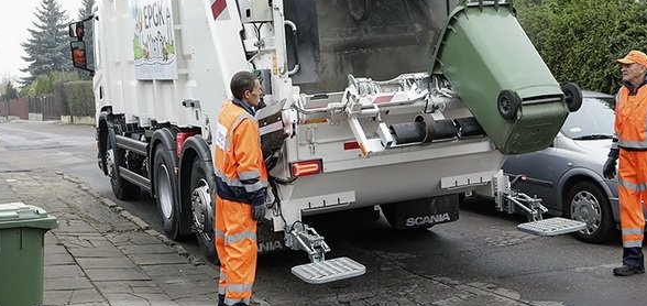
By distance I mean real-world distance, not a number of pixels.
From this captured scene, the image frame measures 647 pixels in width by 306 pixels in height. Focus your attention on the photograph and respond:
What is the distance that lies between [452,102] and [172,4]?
2.94 metres

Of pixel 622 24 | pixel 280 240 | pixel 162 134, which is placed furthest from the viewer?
pixel 622 24

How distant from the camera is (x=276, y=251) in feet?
24.5

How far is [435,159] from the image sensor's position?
6739mm

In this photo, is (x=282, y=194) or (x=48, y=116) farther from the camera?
(x=48, y=116)

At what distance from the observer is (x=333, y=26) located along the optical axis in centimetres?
735

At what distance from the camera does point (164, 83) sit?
8.67m

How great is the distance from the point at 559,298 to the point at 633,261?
966 mm

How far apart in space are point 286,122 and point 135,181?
4592 mm

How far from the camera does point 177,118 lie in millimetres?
8339

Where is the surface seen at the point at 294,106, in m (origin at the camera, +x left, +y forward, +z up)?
(0.21, 6.14, 0.34)

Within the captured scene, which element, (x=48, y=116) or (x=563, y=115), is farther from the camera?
(x=48, y=116)

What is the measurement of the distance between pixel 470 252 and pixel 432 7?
2.24 meters

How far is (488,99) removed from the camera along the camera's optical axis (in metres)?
5.99

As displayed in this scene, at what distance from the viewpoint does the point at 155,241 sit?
28.7 feet

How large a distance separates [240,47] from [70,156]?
1311 cm

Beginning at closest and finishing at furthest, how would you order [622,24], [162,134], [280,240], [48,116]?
[280,240] < [162,134] < [622,24] < [48,116]

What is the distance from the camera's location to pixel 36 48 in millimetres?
58196

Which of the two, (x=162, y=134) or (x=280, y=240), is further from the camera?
(x=162, y=134)

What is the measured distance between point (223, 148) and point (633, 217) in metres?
3.32

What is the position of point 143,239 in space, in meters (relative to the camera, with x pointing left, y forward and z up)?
(1.86, 8.89, -0.89)

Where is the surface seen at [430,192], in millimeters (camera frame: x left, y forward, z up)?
(-887, 7032, -323)

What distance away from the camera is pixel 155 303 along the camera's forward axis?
20.4 feet
